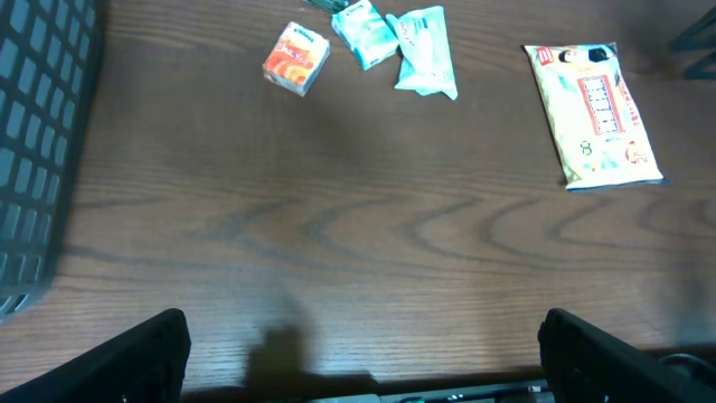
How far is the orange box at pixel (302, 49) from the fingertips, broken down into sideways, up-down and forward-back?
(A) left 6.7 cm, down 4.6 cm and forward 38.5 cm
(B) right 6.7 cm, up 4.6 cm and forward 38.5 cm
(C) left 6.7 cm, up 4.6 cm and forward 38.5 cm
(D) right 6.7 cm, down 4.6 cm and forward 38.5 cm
(C) left 6.7 cm, up 4.6 cm and forward 38.5 cm
